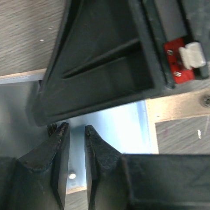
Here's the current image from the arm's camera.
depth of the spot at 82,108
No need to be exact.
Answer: 10 centimeters
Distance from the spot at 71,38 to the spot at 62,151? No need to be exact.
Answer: 6 centimeters
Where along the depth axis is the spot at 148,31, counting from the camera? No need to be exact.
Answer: 9 centimeters
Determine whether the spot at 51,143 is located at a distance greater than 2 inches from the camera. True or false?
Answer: true
